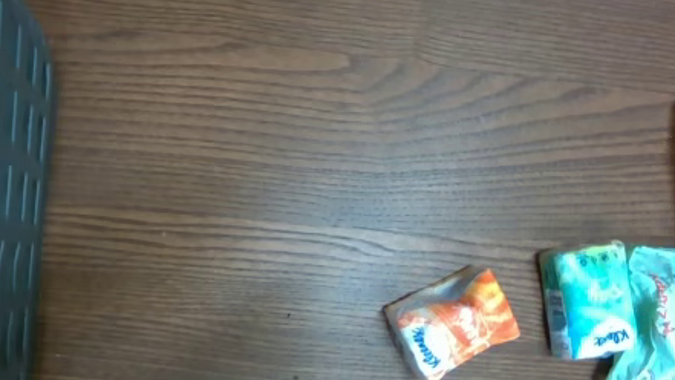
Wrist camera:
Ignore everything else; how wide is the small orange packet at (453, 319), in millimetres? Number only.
53

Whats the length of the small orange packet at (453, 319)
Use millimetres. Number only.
76

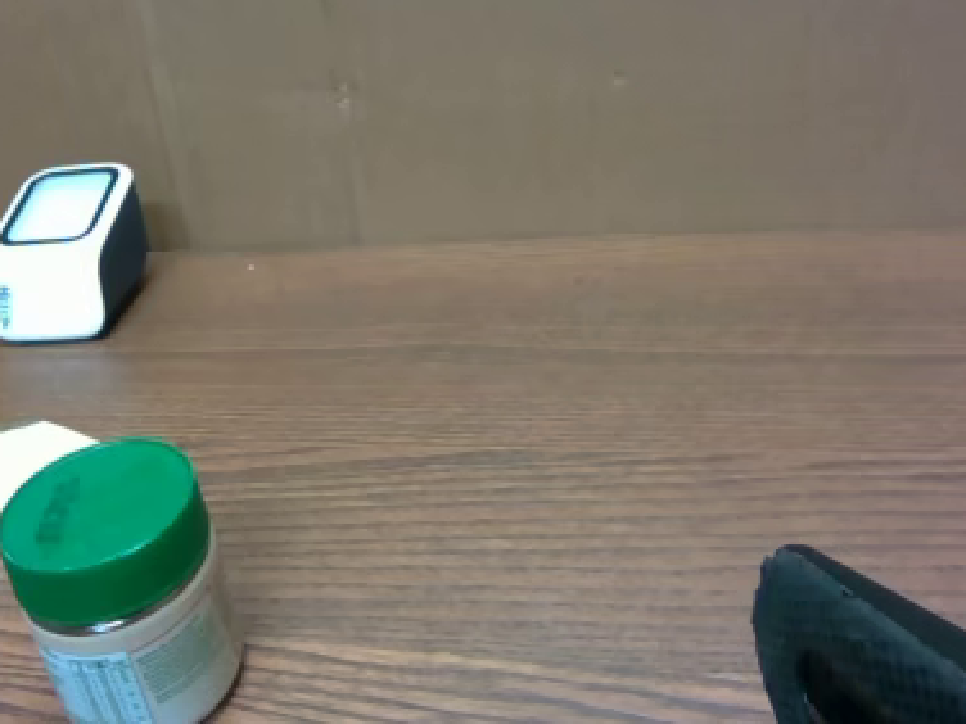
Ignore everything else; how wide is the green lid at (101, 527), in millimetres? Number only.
61

